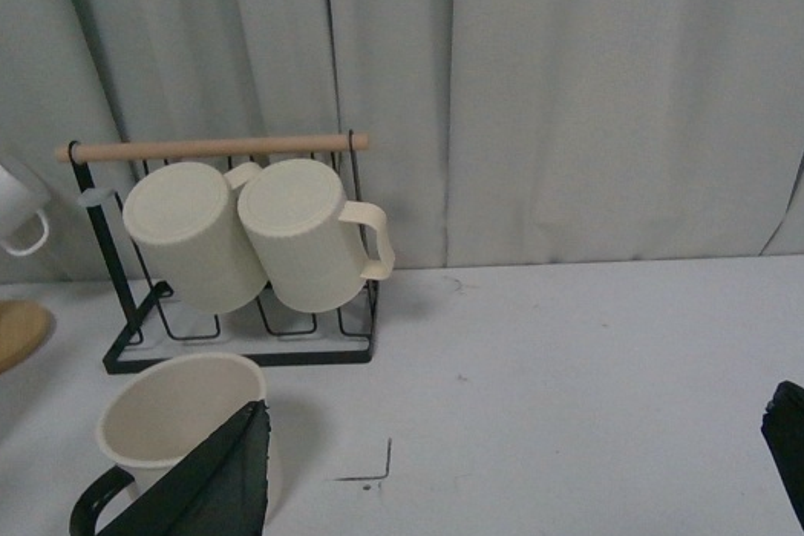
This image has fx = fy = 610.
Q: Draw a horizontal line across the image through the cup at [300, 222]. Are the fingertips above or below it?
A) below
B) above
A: A
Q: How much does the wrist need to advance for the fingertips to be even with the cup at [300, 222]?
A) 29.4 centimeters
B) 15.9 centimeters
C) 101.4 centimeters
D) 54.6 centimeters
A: A
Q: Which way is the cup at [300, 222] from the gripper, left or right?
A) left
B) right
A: A
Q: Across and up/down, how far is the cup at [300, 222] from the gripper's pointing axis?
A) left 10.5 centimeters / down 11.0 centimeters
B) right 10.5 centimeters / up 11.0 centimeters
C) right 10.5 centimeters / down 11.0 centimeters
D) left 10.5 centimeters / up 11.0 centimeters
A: A
